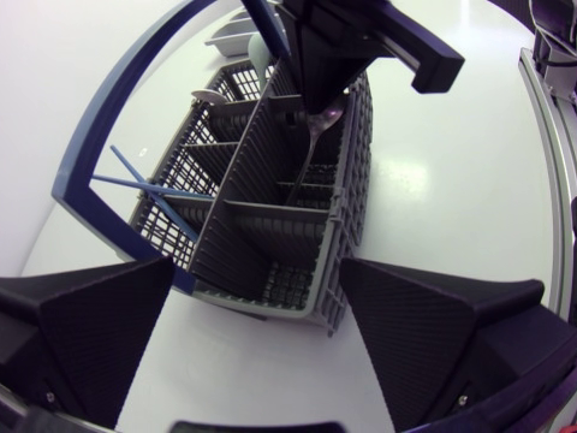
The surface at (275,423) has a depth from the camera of 18.9 cm.
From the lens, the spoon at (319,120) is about 20.8 cm away.
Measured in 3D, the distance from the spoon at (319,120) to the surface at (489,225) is 19.1 cm.
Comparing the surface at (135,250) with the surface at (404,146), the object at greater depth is the surface at (404,146).
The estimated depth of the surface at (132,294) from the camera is 6.9 cm.
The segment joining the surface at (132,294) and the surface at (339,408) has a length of 19.9 cm.
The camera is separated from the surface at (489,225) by 21.1 cm.
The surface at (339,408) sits 18.3 cm from the camera.
